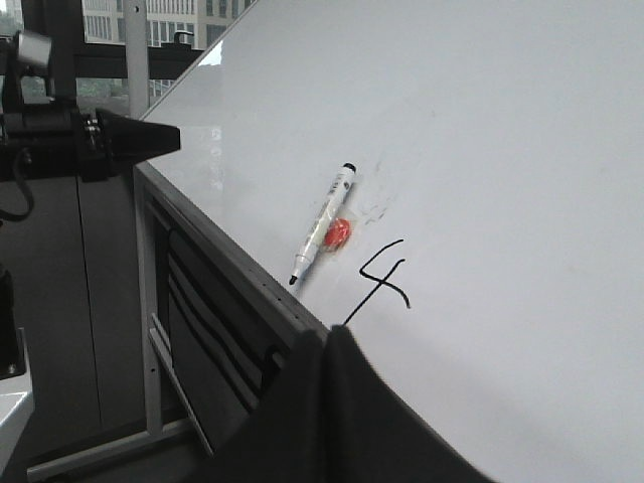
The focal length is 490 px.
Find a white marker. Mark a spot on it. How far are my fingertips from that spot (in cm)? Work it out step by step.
Where the fingertips would meet: at (328, 364), depth ≈ 11.7 cm
White marker: at (343, 181), depth ≈ 45.6 cm
Ahead = object depth − fingertip depth = 45.6 − 11.7 = 33.9 cm
Right of the fingertips ≈ 1.6 cm
Down from the fingertips ≈ -7.8 cm
Distance = √(ahead² + right² + down²) = √(33.9² + 1.6² + (-7.8)²) = 34.8 cm
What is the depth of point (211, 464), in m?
0.064
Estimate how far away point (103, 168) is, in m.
0.412
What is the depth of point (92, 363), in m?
1.153
